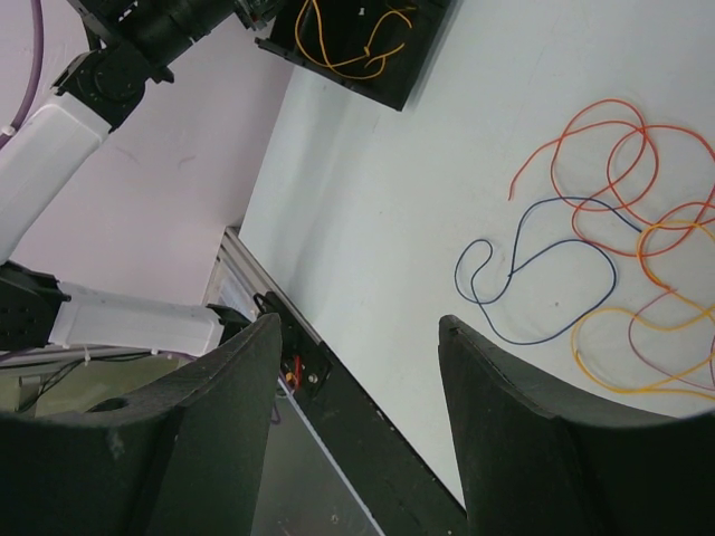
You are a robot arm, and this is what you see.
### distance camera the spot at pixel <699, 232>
33.5 cm

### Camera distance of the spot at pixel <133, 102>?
43.6 cm

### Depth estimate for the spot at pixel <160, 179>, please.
75.7 cm

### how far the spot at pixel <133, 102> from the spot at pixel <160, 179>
34.3 cm

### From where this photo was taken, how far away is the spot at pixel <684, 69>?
34.6 cm

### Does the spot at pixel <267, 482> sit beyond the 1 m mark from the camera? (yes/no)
no

